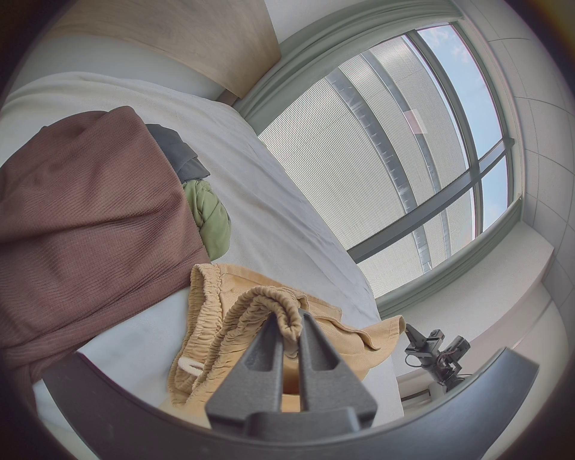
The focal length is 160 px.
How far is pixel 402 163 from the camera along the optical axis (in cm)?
103.9

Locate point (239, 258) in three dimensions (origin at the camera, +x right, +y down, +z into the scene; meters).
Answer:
(-0.085, 0.049, 0.270)

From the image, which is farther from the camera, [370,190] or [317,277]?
[370,190]

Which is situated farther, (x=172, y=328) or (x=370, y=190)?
(x=370, y=190)

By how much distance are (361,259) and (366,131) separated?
1099 mm

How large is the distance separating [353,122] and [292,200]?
800 mm

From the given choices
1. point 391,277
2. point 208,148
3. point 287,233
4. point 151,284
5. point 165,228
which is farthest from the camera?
point 391,277

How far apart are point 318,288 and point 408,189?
131.2 cm

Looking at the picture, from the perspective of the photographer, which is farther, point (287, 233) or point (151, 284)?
point (287, 233)

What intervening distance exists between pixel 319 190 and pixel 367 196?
426 mm

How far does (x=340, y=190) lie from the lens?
1.207 metres

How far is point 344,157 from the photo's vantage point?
107.1 centimetres

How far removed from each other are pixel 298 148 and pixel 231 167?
32.15 inches

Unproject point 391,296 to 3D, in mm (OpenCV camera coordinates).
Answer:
(1182, 750, 1482)

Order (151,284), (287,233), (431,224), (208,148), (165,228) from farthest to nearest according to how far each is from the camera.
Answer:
1. (431,224)
2. (287,233)
3. (208,148)
4. (165,228)
5. (151,284)

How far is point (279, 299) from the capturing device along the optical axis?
0.239 feet

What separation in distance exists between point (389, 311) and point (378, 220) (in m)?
1.165

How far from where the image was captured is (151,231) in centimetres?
12.3

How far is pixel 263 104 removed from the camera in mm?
815

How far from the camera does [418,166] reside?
1.026m

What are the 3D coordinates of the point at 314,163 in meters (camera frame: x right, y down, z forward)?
(0.208, -0.511, 1.113)

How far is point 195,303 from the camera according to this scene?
0.436ft

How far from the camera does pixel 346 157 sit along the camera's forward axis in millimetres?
1069
